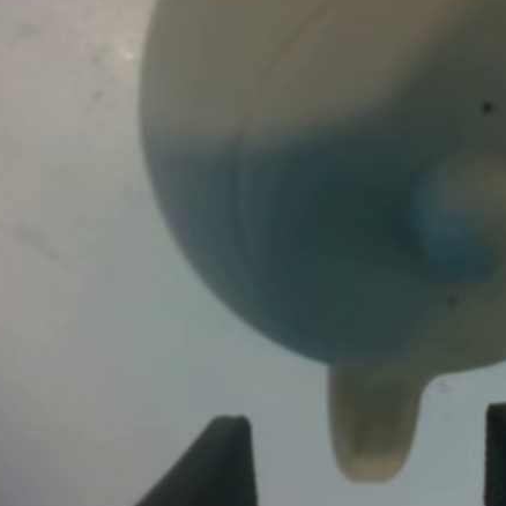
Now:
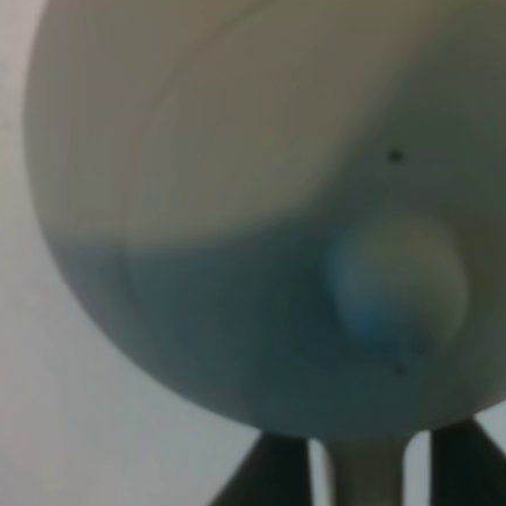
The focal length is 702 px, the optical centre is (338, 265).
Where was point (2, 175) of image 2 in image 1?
[102, 149]
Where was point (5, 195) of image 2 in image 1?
[103, 168]
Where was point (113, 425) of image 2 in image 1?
[189, 388]
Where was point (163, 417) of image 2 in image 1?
[234, 380]
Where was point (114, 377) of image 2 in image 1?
[192, 341]
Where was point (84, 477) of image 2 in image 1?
[160, 438]
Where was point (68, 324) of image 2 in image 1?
[153, 289]
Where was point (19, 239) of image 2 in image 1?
[113, 209]
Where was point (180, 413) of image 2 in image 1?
[250, 376]
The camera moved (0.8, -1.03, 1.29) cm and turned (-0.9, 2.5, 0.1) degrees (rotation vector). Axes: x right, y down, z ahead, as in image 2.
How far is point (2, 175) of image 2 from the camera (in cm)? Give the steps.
In image 1: (102, 149)
Lens distortion: small
Corrected for the turn = (102, 149) rotated by (0.9, -2.5, -0.1) degrees = (66, 136)
Disparity in x = 66 − 2 = 64 px
Pixels from centre = 66 − 338 = -272 px
Depth = (focal length × move right − pixels from centre × move ahead) / disparity = (702 × 0.8 − (-272) × 1.29) / 64 = (561.6 − (-350.88)) / 64 = 912.48 / 64 = 14.3 cm
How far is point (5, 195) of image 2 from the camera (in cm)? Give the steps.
In image 1: (103, 168)
Lens distortion: small
Corrected for the turn = (103, 168) rotated by (0.9, -2.5, -0.1) degrees = (68, 156)
Disparity in x = 68 − 5 = 63 px
Pixels from centre = 68 − 338 = -270 px
Depth = (focal length × move right − pixels from centre × move ahead) / disparity = (702 × 0.8 − (-270) × 1.29) / 63 = (561.6 − (-348.3)) / 63 = 909.9 / 63 = 14.4 cm
